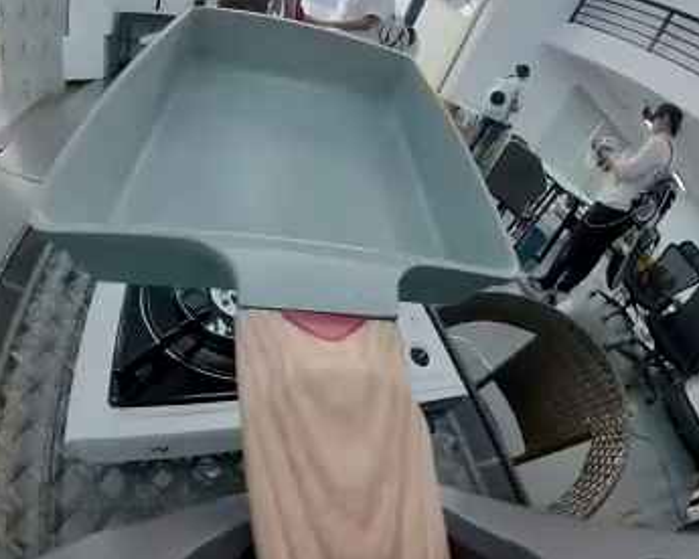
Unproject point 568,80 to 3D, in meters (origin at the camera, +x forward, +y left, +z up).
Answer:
(4.299, -3.724, 3.594)

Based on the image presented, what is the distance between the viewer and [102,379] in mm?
184

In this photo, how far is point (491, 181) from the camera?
2151mm

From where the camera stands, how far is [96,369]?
0.19 m

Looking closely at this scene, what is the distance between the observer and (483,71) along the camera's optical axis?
168.08 inches

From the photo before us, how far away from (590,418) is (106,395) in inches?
33.44

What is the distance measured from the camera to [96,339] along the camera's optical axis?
20.2 cm

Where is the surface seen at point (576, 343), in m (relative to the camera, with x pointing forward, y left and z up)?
(0.628, -0.547, -0.139)

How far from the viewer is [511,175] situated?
2.02m

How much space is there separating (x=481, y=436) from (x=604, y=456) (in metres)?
0.38

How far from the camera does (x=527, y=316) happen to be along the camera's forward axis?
2.351 ft

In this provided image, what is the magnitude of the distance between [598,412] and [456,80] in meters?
5.26

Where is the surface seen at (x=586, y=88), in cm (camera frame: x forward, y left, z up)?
(433.9, -415.7, 357.2)

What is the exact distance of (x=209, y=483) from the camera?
0.23 m

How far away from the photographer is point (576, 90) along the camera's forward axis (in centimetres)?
439.8
